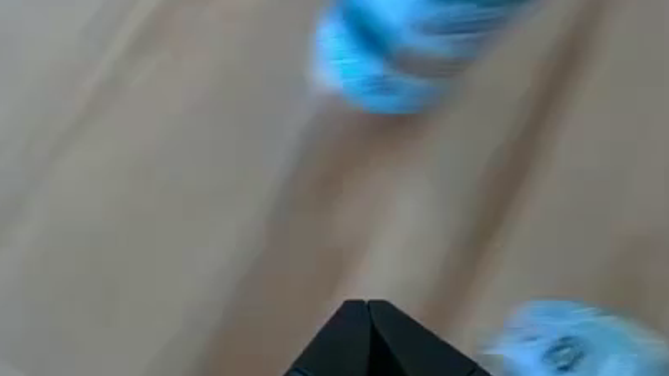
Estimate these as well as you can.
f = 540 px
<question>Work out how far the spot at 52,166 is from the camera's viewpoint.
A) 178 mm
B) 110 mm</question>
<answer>A)</answer>
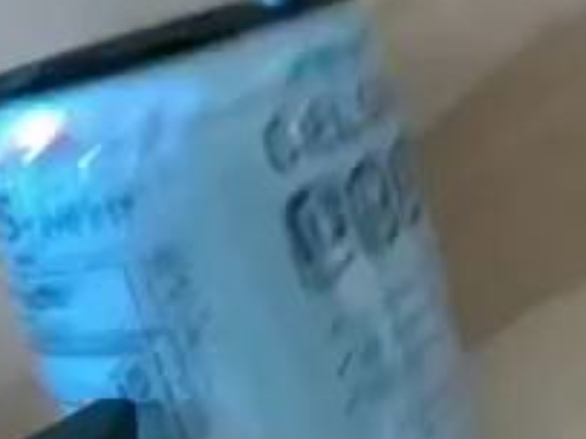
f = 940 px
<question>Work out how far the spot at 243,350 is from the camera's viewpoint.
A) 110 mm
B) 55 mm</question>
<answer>A)</answer>
